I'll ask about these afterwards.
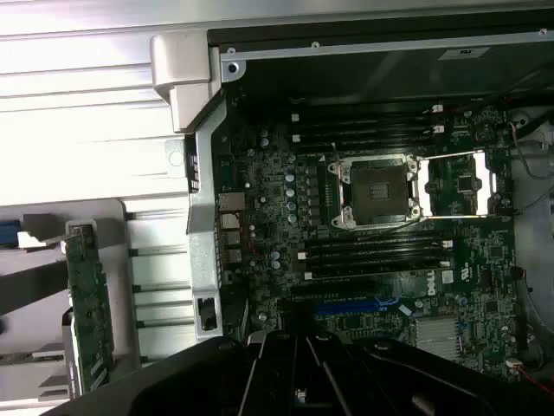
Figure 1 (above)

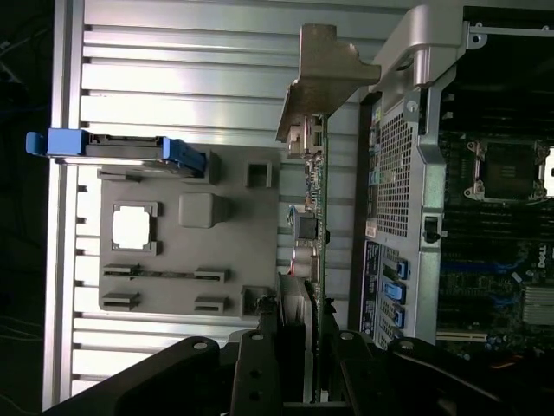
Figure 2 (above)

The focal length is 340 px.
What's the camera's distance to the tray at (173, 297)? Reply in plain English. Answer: That's 420 mm.
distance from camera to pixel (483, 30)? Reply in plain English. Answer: 252 mm, roughly.
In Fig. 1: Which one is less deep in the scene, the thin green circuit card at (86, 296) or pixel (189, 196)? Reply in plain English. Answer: I'd say pixel (189, 196).
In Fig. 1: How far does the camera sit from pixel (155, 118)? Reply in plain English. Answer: I'd estimate 365 mm.
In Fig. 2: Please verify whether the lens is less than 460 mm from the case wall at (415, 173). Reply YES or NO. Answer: YES
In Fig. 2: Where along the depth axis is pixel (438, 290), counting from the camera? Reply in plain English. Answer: About 256 mm.
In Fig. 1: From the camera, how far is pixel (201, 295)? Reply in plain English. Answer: I'd estimate 203 mm.
